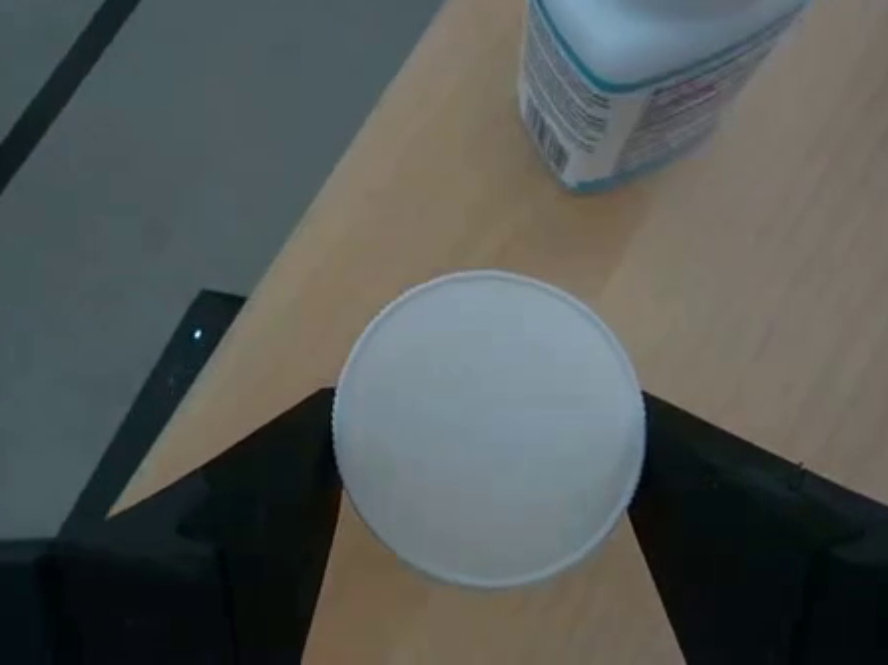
Edge to edge, how wide is the white round cap located at (488, 425)?
1.7 inches
how far is the bottle located at (656, 20) from the white round cap located at (488, 425) in real life
2.9 inches
What is the depth value of the bottle located at (656, 20)?
4.3 inches
